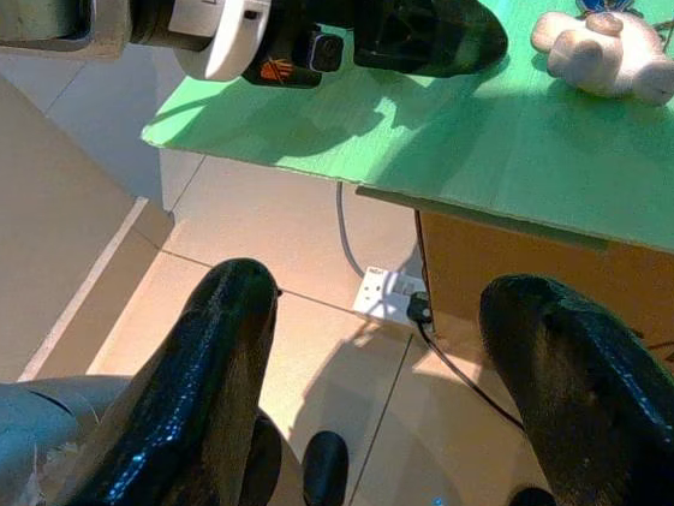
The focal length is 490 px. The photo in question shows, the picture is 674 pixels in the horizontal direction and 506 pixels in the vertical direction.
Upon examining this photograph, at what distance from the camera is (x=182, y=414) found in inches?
2.31

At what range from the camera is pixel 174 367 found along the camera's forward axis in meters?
0.06

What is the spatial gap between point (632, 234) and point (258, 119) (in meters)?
0.15

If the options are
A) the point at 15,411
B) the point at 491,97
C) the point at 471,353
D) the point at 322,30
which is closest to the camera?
the point at 322,30

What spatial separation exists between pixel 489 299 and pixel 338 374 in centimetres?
66.5

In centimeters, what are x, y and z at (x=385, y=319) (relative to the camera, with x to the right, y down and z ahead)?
(7.5, 10.3, 74.8)

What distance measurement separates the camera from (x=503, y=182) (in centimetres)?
16.7

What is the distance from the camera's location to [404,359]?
721mm

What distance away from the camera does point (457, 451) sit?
2.144ft

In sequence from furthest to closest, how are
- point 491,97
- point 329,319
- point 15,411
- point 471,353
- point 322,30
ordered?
1. point 329,319
2. point 471,353
3. point 15,411
4. point 491,97
5. point 322,30

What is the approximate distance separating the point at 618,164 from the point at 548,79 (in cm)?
4.8

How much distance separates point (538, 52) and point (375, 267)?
617mm

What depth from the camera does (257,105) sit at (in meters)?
0.21

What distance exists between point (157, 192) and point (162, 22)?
93.6 cm

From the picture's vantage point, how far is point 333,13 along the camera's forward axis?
160 mm

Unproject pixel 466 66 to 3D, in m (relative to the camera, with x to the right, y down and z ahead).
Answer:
(0.051, -0.073, 0.185)

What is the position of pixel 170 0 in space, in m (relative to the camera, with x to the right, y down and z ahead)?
(-0.046, -0.070, 0.132)

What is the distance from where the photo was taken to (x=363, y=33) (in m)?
0.16

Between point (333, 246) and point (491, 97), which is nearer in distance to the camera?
point (491, 97)

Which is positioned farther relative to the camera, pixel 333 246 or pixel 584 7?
pixel 333 246

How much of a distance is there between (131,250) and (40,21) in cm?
82.4

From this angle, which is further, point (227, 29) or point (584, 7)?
point (584, 7)

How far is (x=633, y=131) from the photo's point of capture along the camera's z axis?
0.17m
